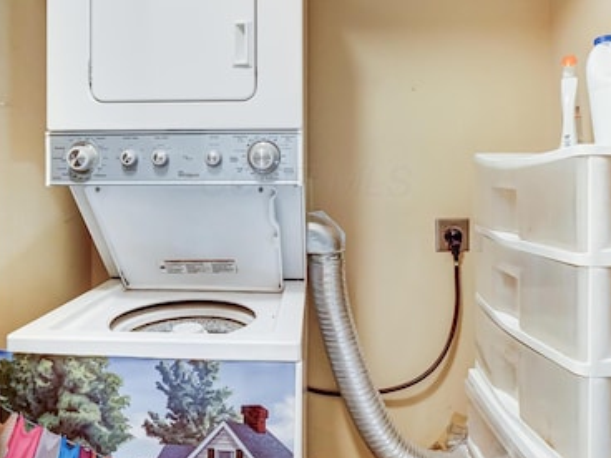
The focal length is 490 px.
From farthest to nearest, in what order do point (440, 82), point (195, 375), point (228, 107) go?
point (440, 82), point (228, 107), point (195, 375)

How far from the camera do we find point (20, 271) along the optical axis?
1.45m

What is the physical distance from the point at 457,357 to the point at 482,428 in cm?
41

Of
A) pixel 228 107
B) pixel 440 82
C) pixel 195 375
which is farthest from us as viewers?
pixel 440 82

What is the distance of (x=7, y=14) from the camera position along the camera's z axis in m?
1.35

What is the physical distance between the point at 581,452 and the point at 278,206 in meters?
0.87

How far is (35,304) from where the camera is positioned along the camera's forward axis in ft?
5.01

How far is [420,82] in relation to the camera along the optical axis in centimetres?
176

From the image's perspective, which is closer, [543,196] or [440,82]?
[543,196]

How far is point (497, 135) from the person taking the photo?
178cm

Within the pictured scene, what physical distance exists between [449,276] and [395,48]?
870mm

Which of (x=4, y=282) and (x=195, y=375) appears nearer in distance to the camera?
(x=195, y=375)

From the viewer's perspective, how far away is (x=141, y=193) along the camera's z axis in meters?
1.36

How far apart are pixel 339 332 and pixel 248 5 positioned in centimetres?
103

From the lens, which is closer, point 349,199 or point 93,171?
point 93,171

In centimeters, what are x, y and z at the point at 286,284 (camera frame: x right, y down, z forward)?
(-6, 17, 156)

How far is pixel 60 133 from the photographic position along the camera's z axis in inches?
50.9

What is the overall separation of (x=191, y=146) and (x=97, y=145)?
0.26 meters

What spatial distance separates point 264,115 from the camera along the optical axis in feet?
4.12

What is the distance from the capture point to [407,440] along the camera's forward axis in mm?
1756

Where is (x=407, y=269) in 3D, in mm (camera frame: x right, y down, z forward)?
(382, 144, 1835)

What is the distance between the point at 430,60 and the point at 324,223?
0.74 m

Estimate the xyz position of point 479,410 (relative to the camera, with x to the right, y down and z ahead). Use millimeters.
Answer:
(500, 516, 1459)
